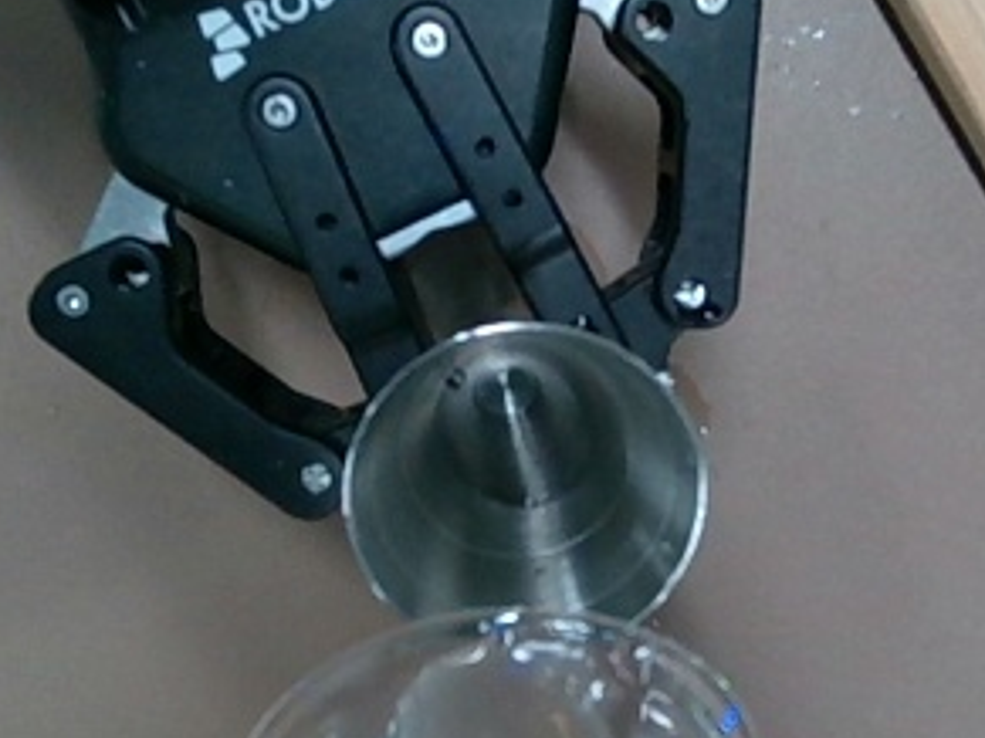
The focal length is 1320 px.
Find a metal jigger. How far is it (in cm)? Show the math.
Location: (522, 468)
Opposite edges: (347, 466), (705, 472)
Apparent size = sqrt((705 - 347)^2 + (472 - 466)^2) = 358 px
True size ≈ 4.4 cm
Distance from the camera = focal length * true size / apparent size = 1320 * 4.4 / 358 = 16.2 cm
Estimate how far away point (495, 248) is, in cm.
18.4
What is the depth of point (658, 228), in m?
0.20
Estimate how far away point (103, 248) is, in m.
0.18
